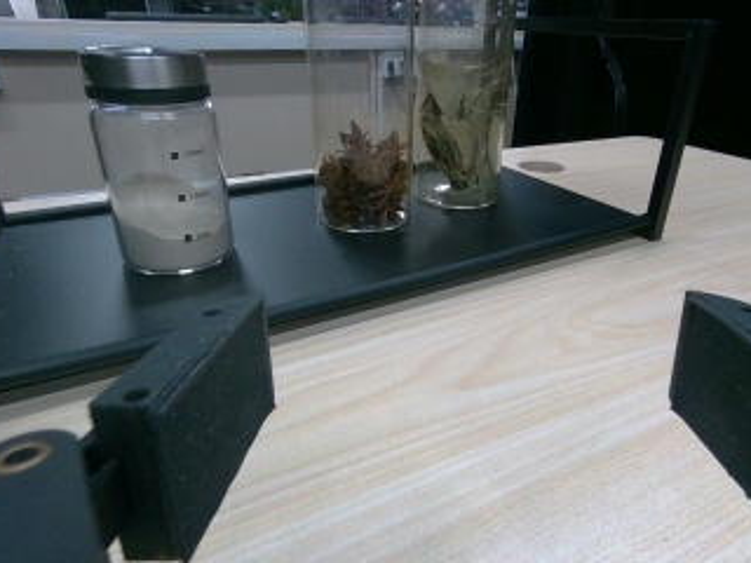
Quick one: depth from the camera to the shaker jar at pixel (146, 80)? By my estimate, the shaker jar at pixel (146, 80) is 227 mm from the camera.
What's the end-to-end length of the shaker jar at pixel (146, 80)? At its longest, the shaker jar at pixel (146, 80) measures roughly 108 mm.
